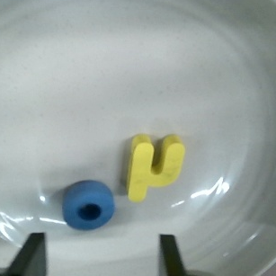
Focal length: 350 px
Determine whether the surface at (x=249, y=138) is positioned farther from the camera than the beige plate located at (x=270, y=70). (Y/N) Y
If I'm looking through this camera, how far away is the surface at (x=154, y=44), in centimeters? Somewhere near 13.8 centimeters.
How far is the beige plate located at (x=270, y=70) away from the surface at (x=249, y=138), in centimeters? Somewhere around 3.7 centimeters.
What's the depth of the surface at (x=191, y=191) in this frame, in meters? Estimated at 0.182 meters.
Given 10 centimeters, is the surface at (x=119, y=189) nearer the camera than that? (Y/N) N
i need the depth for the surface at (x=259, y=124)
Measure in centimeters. About 16.4 centimeters.
